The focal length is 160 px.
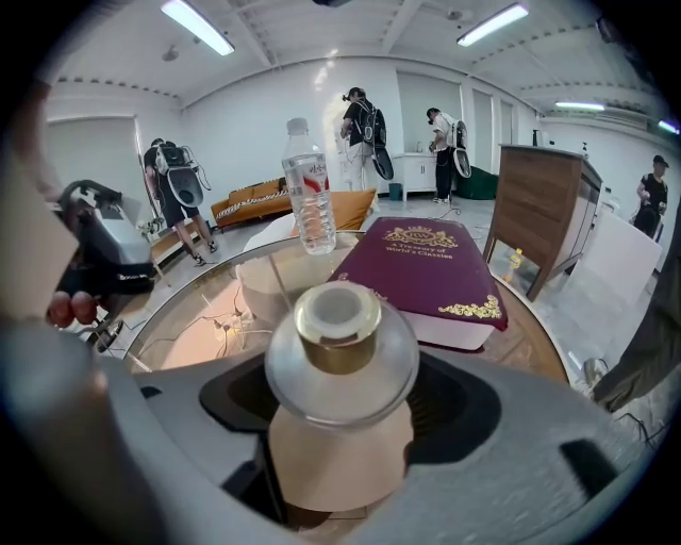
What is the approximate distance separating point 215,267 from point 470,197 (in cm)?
388.9

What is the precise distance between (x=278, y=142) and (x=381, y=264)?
11.135 feet

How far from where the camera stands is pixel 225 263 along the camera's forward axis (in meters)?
0.337

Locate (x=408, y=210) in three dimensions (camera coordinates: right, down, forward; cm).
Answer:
(93.6, -83.1, 213.7)

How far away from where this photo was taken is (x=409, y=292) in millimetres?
128

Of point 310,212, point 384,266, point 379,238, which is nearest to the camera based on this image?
point 384,266

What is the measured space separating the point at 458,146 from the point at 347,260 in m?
3.064

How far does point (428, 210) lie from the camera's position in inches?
81.22

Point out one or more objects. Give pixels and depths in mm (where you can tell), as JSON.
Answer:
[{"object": "maroon book", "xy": [427, 265], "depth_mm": 156}, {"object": "clear water bottle", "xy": [309, 201]}, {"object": "wooden cabinet", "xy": [543, 201]}]

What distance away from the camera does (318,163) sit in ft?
0.730

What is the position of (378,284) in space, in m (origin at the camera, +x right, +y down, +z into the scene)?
(0.032, 0.015, 0.142)

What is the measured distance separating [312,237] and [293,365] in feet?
0.803

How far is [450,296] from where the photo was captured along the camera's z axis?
0.116 meters

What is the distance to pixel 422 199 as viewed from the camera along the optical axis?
2.681 meters

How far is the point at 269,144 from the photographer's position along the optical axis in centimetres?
235.7

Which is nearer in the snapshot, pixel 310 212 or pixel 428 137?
pixel 310 212

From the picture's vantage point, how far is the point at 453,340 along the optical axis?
110mm

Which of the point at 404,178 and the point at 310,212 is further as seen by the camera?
the point at 404,178
